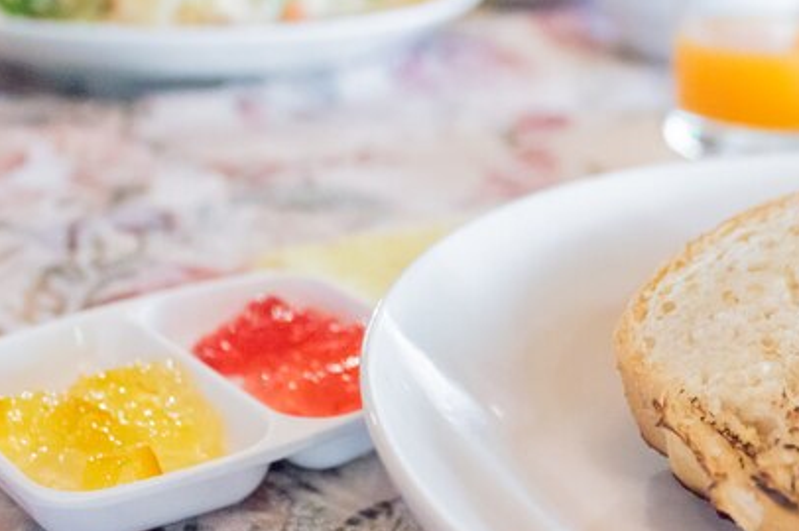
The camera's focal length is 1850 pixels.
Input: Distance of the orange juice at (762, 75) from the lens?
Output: 0.628m, roughly.
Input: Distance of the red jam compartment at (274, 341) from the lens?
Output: 0.441m, roughly.
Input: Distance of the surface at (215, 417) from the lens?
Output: 0.416m, roughly.
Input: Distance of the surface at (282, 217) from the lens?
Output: 0.541m, roughly.
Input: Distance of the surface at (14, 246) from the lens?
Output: 0.514m, roughly.
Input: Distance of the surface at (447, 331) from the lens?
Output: 0.416m, roughly.
